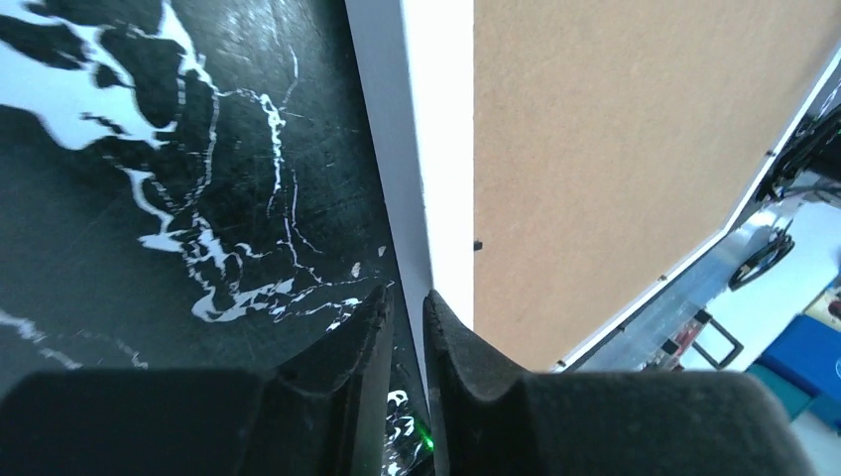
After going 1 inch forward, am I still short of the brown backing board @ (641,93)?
Yes

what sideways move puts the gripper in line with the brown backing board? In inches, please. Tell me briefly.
3.6 inches to the right, approximately.

